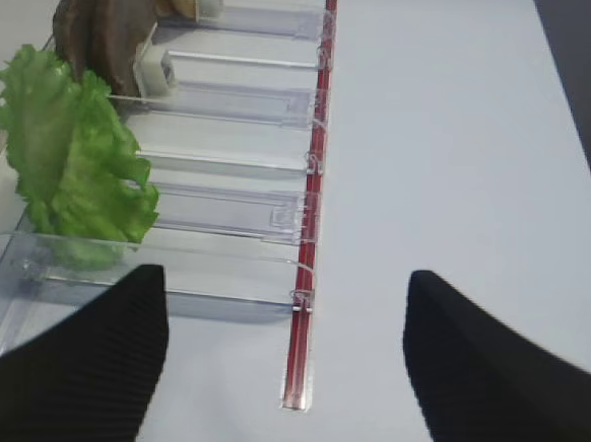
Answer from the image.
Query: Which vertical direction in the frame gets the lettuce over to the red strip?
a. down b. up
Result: a
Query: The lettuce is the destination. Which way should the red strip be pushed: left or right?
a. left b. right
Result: a
